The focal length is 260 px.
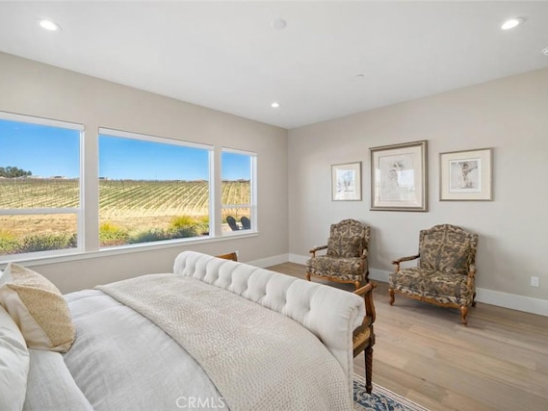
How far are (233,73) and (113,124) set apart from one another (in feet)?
5.57

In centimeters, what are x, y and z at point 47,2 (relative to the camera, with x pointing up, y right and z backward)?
(158, -176, -198)

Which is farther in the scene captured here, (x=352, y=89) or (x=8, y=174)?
(x=352, y=89)

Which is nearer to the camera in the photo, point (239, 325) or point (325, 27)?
point (239, 325)

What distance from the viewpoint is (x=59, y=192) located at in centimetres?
302

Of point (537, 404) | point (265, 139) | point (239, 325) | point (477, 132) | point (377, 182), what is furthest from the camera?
point (265, 139)

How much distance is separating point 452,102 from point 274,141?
10.0 feet

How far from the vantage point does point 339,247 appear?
4.50 m

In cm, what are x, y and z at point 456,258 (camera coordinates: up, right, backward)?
(-68, 233, -348)

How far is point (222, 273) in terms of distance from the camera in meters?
2.15

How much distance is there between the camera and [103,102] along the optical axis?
326 centimetres

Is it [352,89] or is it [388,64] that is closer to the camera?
[388,64]

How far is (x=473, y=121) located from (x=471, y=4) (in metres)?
1.95

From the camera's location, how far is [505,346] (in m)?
2.55

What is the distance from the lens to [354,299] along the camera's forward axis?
1503 millimetres

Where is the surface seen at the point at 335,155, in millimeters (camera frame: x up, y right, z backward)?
(957, 1167, -5085)

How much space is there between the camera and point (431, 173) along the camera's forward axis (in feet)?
13.2

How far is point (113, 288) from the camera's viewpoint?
202cm

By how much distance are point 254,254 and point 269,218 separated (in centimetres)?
80

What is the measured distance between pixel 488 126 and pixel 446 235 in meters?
1.52

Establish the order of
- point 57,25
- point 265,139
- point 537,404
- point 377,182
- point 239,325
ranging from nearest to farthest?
point 239,325 → point 537,404 → point 57,25 → point 377,182 → point 265,139

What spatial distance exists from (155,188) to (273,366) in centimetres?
345

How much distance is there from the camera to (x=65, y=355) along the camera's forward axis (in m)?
1.22
